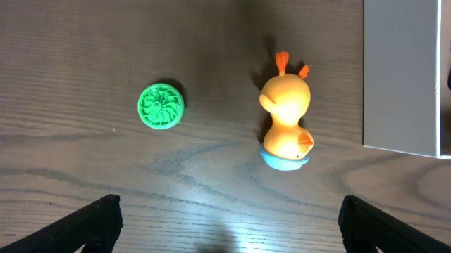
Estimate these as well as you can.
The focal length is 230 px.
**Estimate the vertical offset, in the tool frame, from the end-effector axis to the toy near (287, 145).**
Down: 47 millimeters.

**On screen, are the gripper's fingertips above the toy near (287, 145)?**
No.

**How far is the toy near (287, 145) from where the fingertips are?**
About 151 millimeters.

